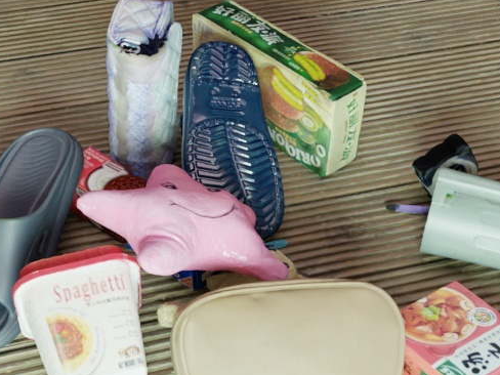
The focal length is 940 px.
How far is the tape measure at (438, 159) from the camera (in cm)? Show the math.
Edges: (418, 178), (472, 150)
Physical size across the line of sight ≈ 6.9 cm
Size in pixels = sqrt((472 - 418)^2 + (178 - 150)^2) = 61 px
Distance = focal length * physical size / size in pixels = 940 * 6.9 / 61 = 106.3 cm
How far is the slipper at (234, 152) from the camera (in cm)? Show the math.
Edges: (215, 40), (262, 239)
Physical size across the line of sight ≈ 22.7 cm
Size in pixels = sqrt((262 - 215)^2 + (239 - 40)^2) = 204 px
Distance = focal length * physical size / size in pixels = 940 * 22.7 / 204 = 104.6 cm
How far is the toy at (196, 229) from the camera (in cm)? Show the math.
Edges: (103, 190), (281, 279)
Physical size across the line of sight ≈ 18.8 cm
Size in pixels = sqrt((281 - 103)^2 + (279 - 190)^2) = 199 px
Distance = focal length * physical size / size in pixels = 940 * 18.8 / 199 = 88.8 cm
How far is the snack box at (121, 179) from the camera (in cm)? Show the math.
Edges: (75, 189), (205, 278)
Physical size across the line of sight ≈ 16.8 cm
Size in pixels = sqrt((205 - 75)^2 + (278 - 189)^2) = 158 px
Distance = focal length * physical size / size in pixels = 940 * 16.8 / 158 = 99.9 cm
